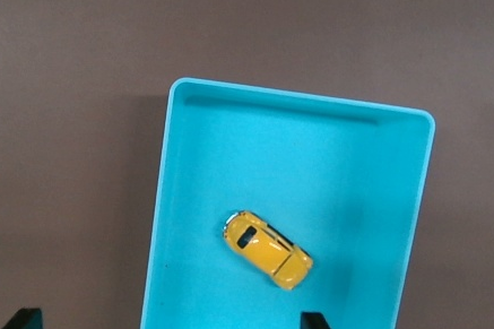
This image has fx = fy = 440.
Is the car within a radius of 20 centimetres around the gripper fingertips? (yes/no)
no
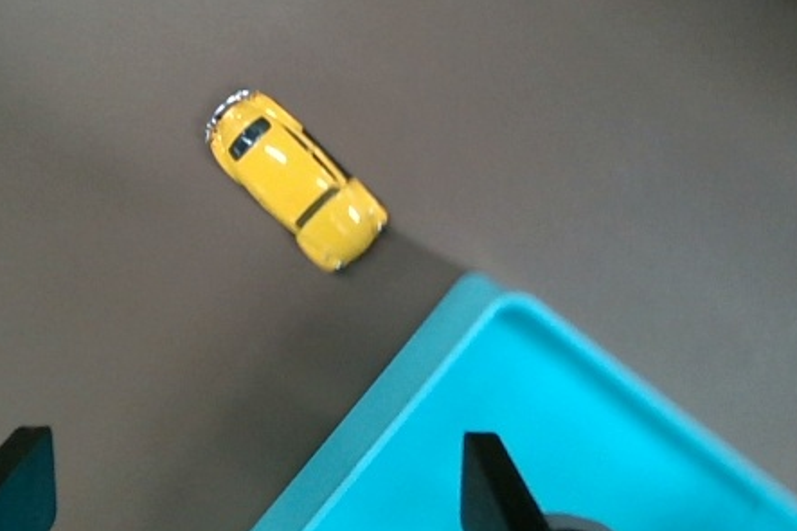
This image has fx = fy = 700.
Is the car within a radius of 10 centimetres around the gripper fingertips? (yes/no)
no
